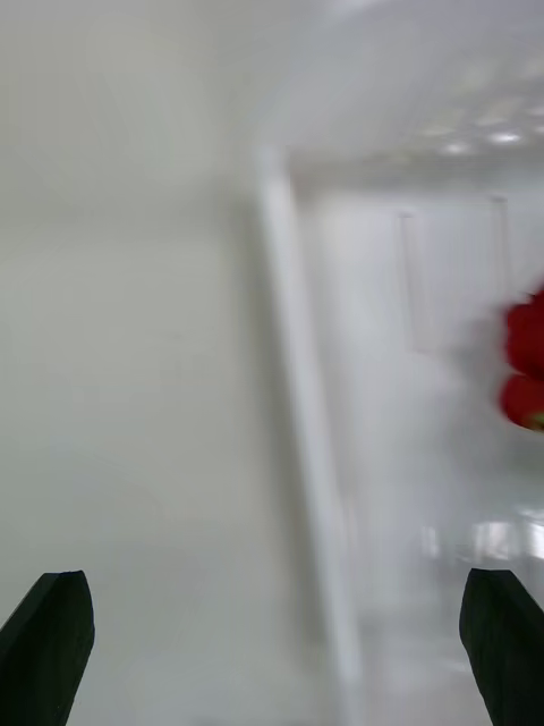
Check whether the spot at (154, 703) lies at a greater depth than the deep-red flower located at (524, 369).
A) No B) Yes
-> B) Yes
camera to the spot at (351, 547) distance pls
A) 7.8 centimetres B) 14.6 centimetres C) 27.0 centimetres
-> C) 27.0 centimetres
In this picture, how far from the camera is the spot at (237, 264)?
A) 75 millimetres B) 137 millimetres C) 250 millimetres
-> C) 250 millimetres
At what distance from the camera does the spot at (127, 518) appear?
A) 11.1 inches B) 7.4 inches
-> A) 11.1 inches
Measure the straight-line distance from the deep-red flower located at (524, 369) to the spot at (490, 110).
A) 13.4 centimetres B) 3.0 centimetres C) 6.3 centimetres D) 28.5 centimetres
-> A) 13.4 centimetres
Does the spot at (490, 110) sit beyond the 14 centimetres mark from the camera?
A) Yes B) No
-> A) Yes
